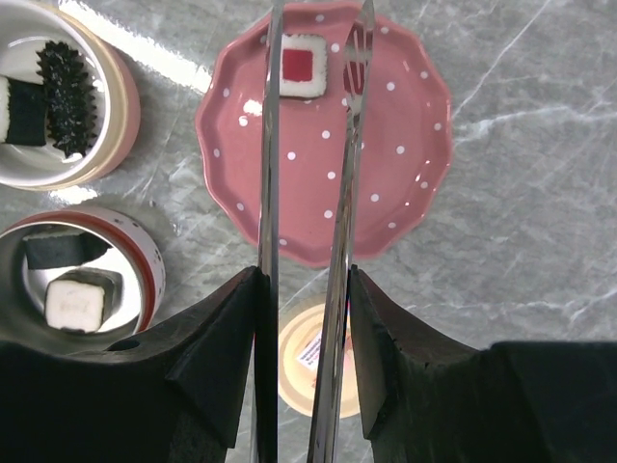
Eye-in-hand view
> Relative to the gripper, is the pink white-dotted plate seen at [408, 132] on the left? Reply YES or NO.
NO
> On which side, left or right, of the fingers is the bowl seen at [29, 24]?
left
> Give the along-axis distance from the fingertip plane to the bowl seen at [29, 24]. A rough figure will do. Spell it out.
seven inches
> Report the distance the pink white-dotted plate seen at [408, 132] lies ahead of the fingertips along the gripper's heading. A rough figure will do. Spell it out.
seven inches
